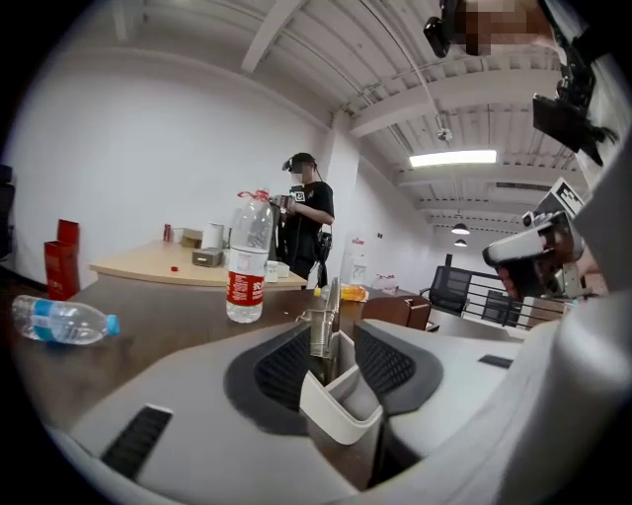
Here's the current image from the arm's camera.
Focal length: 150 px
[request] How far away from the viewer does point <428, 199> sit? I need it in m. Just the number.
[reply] 3.616
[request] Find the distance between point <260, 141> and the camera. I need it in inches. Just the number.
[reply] 48.8
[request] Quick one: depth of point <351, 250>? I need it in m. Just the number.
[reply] 2.073
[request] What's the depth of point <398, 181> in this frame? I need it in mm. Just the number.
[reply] 2824
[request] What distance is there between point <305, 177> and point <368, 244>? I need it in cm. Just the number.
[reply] 189.4
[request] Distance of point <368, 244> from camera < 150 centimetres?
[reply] no
